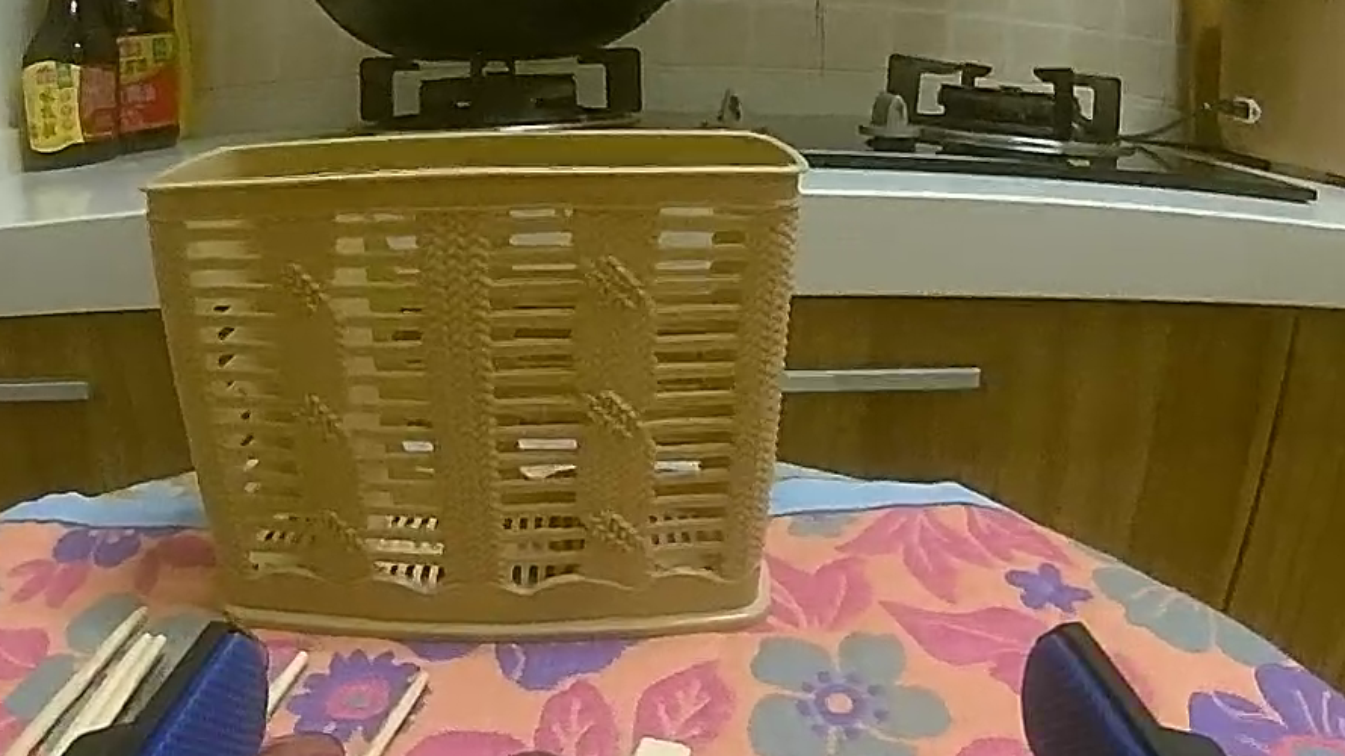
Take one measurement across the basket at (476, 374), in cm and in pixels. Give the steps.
Real span ≈ 16.3 cm
Opposite edges: (473, 133), (486, 635)
Span in pixels = sqrt((486 - 473)^2 + (635 - 133)^2) = 502 px
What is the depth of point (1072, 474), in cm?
49.7
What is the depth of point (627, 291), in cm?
24.5
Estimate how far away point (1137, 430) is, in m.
0.492
